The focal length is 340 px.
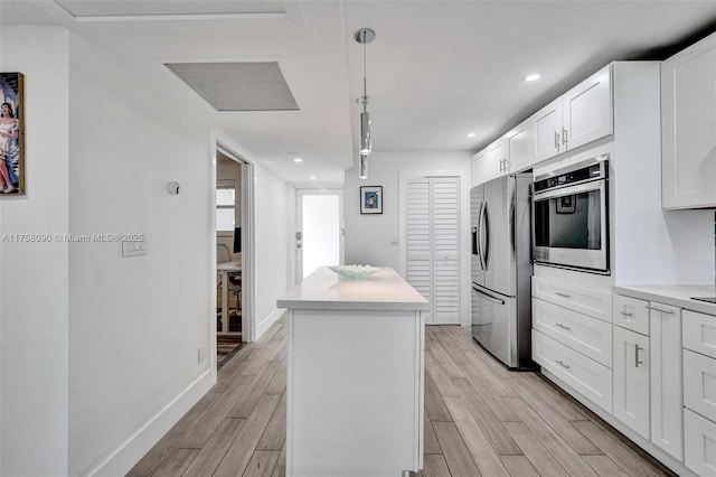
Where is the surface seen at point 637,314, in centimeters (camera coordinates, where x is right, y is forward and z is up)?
(153, 188, -41)

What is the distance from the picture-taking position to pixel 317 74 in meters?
1.80

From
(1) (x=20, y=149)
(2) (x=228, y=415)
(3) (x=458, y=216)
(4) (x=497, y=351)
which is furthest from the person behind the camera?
(3) (x=458, y=216)

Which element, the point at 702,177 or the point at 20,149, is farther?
the point at 702,177

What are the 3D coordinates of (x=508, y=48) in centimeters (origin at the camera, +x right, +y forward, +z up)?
(89, 202, 112)

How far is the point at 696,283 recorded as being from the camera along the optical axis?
2.03m

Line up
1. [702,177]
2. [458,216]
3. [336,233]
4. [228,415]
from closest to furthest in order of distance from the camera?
[702,177]
[228,415]
[458,216]
[336,233]

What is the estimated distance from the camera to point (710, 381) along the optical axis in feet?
4.92

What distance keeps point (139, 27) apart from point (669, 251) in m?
2.98

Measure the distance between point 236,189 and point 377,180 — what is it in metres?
1.81

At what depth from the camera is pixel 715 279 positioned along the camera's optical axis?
6.70 feet

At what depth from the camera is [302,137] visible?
9.86 ft

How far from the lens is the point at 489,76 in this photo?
239cm

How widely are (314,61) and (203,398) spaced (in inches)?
94.5

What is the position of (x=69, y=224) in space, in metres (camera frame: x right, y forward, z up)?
(-1.20, 1.42, 0.06)

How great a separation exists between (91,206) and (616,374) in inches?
115

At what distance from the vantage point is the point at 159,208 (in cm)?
203

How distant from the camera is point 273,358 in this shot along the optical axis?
331 centimetres

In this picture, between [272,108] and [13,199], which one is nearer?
[13,199]

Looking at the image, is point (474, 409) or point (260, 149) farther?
point (260, 149)

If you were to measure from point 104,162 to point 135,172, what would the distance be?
22 centimetres

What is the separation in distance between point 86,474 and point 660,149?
11.2 ft

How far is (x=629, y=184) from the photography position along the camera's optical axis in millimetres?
2029
